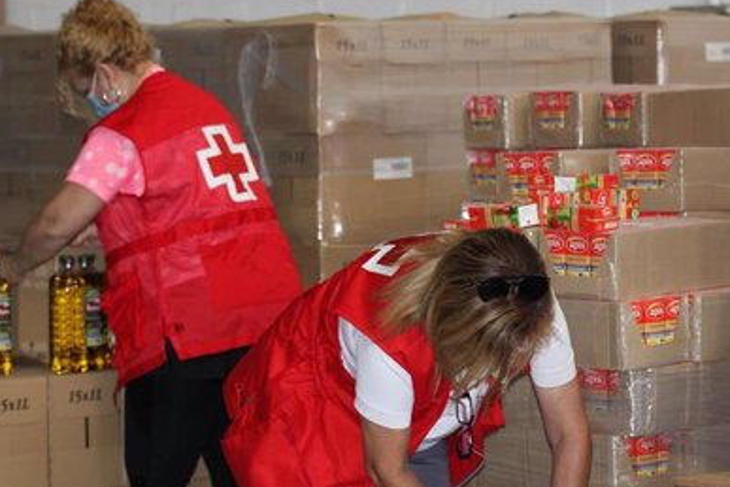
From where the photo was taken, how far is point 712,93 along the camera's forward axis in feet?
18.4

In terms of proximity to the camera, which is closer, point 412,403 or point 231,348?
point 412,403

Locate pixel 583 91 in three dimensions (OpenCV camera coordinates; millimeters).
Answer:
(575, -399, 5723)

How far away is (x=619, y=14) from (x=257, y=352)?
3.49m

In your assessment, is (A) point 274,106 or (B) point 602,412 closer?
(B) point 602,412

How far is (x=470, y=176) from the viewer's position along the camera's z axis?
19.1ft

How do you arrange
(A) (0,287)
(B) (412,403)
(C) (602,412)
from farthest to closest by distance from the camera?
(A) (0,287) → (C) (602,412) → (B) (412,403)

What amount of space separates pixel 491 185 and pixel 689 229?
0.75 m

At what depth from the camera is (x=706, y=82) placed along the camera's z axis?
6.55m

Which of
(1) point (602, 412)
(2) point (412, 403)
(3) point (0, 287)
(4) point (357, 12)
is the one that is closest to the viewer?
(2) point (412, 403)

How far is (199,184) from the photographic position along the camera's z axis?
17.8 ft

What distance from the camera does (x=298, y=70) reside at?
616cm

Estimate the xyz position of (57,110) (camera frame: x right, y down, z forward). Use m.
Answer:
(-0.97, -0.42, 6.89)

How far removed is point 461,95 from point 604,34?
0.53 m

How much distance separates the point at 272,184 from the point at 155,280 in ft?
2.89

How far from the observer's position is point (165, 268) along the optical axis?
5417 millimetres

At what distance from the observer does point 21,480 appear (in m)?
5.87

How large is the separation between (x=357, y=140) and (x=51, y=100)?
121 centimetres

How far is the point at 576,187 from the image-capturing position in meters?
5.21

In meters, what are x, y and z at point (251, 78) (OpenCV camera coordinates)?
(-0.33, -0.48, 6.29)

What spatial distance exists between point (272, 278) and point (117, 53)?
68cm

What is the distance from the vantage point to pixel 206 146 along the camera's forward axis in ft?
17.9

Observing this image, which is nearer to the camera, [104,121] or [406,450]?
[406,450]
